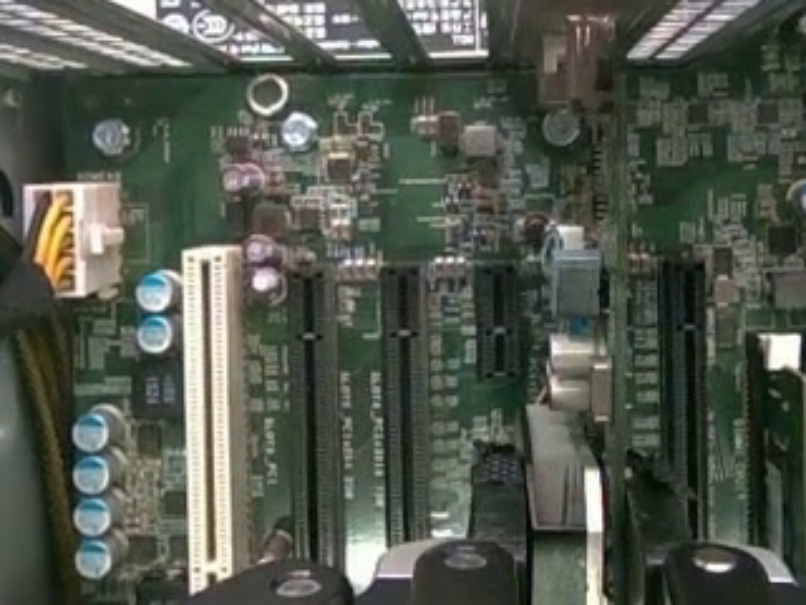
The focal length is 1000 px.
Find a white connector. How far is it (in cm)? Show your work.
Position in the image: (91, 238)
Edges: (73, 182), (73, 296)
Size in the image = 296 - 182 = 114 px
Physical size ~ 2.3 cm
Depth = focal length * physical size / size in the image = 1000 * 2.3 / 114 = 20.2 cm
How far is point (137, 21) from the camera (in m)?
0.156
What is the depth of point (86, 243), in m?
0.200
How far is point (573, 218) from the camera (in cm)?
22.2
